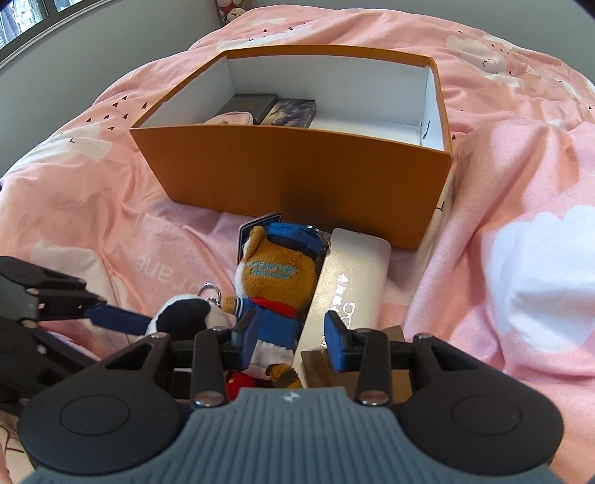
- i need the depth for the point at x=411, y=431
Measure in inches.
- 1.7 in
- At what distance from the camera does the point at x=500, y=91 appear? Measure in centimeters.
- 39.1 cm
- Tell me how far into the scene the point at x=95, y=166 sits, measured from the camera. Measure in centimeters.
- 30.8 cm
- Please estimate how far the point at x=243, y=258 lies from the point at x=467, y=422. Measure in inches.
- 7.6 in
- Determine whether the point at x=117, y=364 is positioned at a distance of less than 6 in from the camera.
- yes
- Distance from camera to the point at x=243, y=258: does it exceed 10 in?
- no
